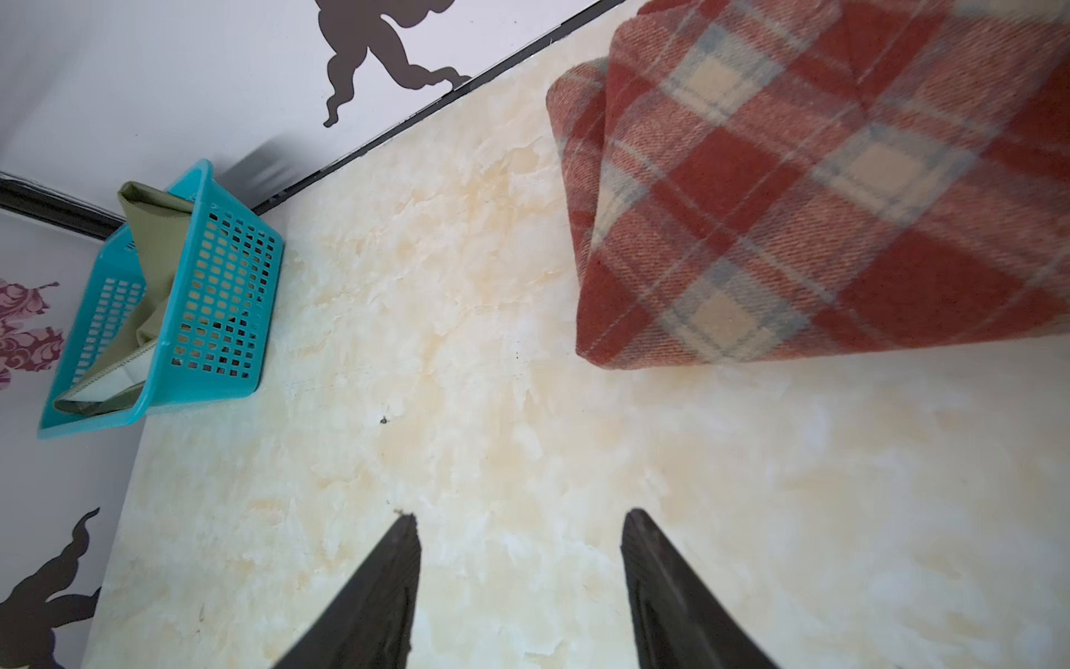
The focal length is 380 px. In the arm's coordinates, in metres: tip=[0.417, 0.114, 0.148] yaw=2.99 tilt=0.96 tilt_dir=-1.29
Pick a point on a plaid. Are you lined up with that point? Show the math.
Plaid: pixel (815, 159)
Spot straight below the gripper: (645, 501)
Offset right in the image ≈ 0.104 m
Offset up in the image ≈ 0.139 m
Image right, in the arm's axes = (cos(yaw), sin(yaw)) = (cos(2.99), sin(2.99)) = (-0.989, 0.151)
Image up, in the arm's axes = (-sin(yaw), cos(yaw)) = (-0.151, -0.989)
Move = offset right · image right + offset up · image up = 0.104 · (-0.989, 0.151) + 0.139 · (-0.151, -0.989) = (-0.124, -0.122) m
Goal = tip + move = (0.417, 0.114) + (-0.124, -0.122) = (0.293, -0.008) m
Distance to move = √((-0.124)² + (-0.122)²) = 0.174 m
Lined up (within 0.02 m)? 0.174 ≥ 0.02, so no
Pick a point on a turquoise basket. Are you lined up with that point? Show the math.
Turquoise basket: pixel (217, 319)
Spot straight below the gripper: (645, 501)
Offset right in the image ≈ -0.405 m
Offset up in the image ≈ 0.158 m
Image right, in the arm's axes = (cos(yaw), sin(yaw)) = (cos(2.99), sin(2.99)) = (-0.989, 0.151)
Image up, in the arm's axes = (-sin(yaw), cos(yaw)) = (-0.151, -0.989)
Move = offset right · image right + offset up · image up = -0.405 · (-0.989, 0.151) + 0.158 · (-0.151, -0.989) = (0.377, -0.217) m
Goal = tip + move = (0.417, 0.114) + (0.377, -0.217) = (0.794, -0.103) m
Distance to move = √(0.377² + (-0.217)²) = 0.435 m
Lined up (within 0.02 m)? 0.435 ≥ 0.02, so no
